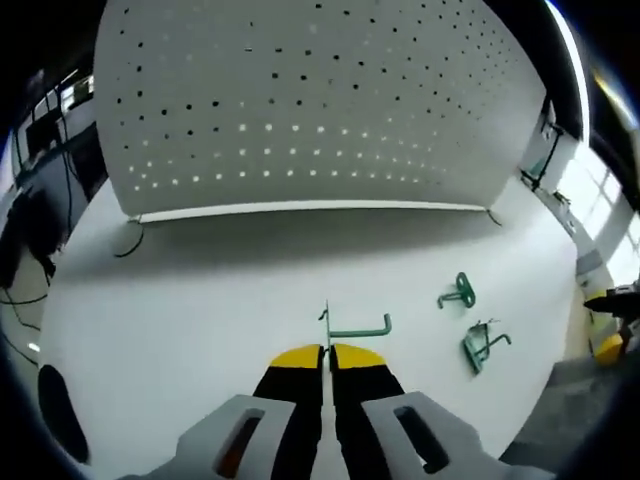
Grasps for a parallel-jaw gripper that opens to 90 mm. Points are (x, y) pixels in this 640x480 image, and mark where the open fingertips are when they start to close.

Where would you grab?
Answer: [[429, 284], [480, 304]]

